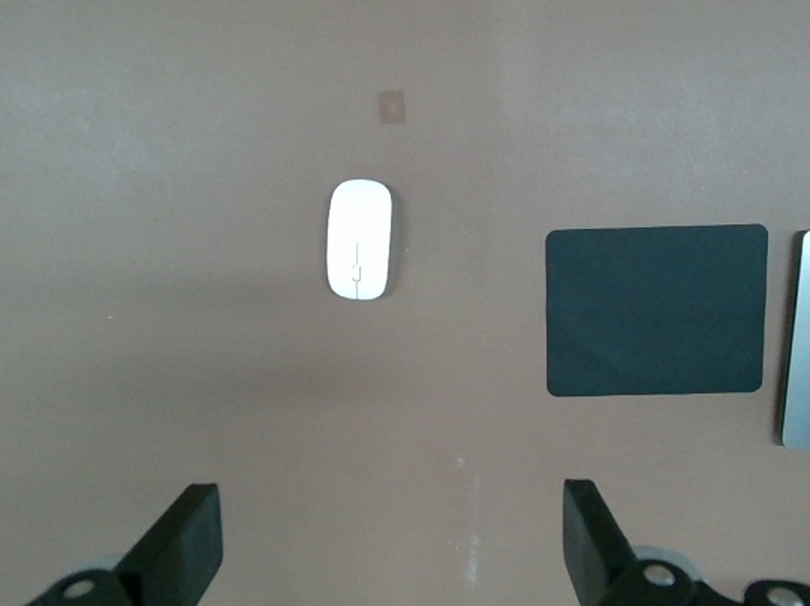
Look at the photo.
Operator: fingertips to the black mousepad at 659,308, forward component along the gripper's pointing direction only? A rough figure will do.
Robot: about 39 cm
Operator: Give me the side offset to the black mousepad at 659,308, measured from the fingertips. A rough figure will do.
Robot: 23 cm right
